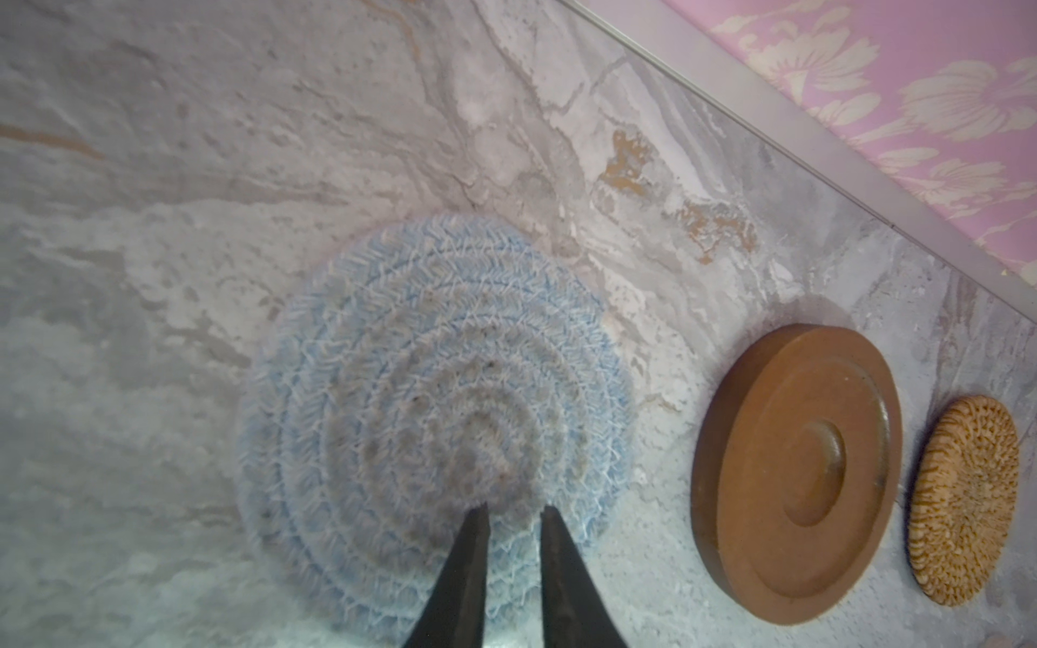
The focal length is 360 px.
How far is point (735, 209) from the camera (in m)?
0.133
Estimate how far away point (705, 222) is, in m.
0.128
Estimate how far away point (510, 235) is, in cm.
10.3
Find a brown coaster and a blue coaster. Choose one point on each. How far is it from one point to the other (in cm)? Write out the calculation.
Brown coaster: pixel (797, 453), depth ≈ 14.3 cm
Blue coaster: pixel (437, 387), depth ≈ 9.2 cm
Offset across the image ≈ 13.6 cm
Depth offset = 14.3 - 9.2 = 5.1 cm
Total distance = sqrt(offset across the image^2 + depth offset^2) = sqrt(13.6^2 + 5.1^2) = 14.5 cm
